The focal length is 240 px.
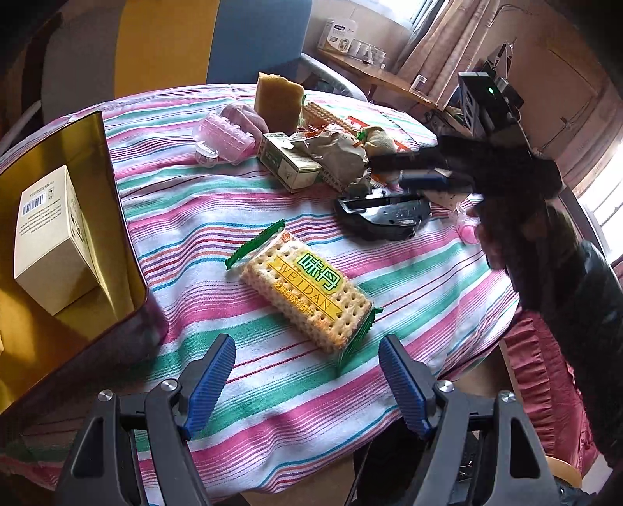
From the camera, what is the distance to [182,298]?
14.3 cm

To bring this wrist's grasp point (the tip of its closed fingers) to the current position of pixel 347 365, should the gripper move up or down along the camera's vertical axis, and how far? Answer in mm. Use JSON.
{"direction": "down", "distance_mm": 30}

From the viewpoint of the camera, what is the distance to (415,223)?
226 millimetres

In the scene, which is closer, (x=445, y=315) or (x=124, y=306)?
(x=124, y=306)

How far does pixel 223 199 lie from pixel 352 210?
0.392ft

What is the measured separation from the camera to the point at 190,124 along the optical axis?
25.2 cm

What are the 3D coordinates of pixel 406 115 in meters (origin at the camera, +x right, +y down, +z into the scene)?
(0.290, -0.454, 0.540)

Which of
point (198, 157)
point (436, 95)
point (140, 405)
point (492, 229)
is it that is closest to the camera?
point (140, 405)

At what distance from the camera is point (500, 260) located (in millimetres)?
153

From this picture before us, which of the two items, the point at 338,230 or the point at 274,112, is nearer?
the point at 338,230

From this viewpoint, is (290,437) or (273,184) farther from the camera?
(273,184)

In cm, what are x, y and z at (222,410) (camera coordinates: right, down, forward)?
(-4.9, 8.1, 11.8)

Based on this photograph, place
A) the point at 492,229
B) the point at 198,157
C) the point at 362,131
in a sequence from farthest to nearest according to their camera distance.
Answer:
1. the point at 362,131
2. the point at 198,157
3. the point at 492,229

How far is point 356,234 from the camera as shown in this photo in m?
0.224

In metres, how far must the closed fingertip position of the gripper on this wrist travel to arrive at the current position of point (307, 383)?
0.040

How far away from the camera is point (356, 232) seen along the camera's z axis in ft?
0.740

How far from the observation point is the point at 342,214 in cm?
22.1

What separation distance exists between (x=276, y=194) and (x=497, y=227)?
203 mm

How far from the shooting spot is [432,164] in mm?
134

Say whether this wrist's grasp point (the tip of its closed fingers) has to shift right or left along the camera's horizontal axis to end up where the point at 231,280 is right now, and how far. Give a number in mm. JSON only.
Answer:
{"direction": "left", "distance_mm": 52}

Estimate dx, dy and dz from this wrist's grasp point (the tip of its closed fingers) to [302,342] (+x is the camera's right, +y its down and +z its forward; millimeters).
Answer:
(-2, 13, 26)

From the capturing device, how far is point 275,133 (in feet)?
0.759

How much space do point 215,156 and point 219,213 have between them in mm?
73

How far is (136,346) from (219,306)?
2.43 inches

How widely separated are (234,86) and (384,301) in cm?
45.3

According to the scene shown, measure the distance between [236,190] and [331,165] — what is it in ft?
0.319

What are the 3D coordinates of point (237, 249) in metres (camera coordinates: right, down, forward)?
(-0.053, -0.018, 0.179)
